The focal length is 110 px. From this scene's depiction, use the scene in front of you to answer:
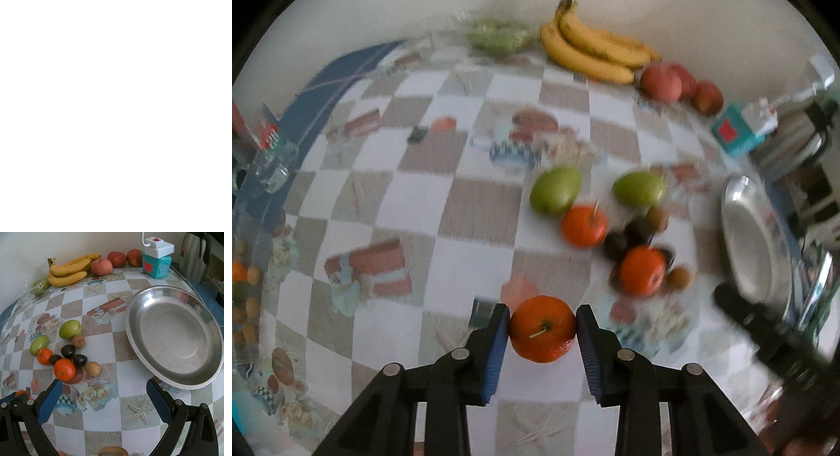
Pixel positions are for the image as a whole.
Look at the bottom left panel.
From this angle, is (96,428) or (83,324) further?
(83,324)

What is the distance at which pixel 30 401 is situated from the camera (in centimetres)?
5.6

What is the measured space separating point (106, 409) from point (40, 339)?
0.635 feet

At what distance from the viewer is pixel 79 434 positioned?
0.421ft

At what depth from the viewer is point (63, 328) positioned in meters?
0.190

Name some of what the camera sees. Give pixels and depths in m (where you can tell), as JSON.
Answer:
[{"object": "white power strip", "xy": [160, 250]}, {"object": "large empty steel plate", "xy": [175, 333], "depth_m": 0.188}, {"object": "steel kettle", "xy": [194, 256]}]

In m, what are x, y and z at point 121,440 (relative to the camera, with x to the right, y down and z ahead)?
(0.019, 0.157, 0.118)

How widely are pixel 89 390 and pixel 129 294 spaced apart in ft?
0.776

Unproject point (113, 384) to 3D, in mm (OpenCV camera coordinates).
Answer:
(3, 65, 165)

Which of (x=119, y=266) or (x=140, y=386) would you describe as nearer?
(x=140, y=386)

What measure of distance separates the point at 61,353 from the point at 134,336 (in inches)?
5.36

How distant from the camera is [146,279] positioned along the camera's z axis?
27.2cm

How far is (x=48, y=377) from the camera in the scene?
183 mm

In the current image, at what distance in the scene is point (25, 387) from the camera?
0.176m

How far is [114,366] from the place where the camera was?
0.583 feet

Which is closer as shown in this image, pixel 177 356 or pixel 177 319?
pixel 177 356

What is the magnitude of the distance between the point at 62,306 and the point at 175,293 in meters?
0.301

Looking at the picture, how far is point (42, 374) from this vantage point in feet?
0.614
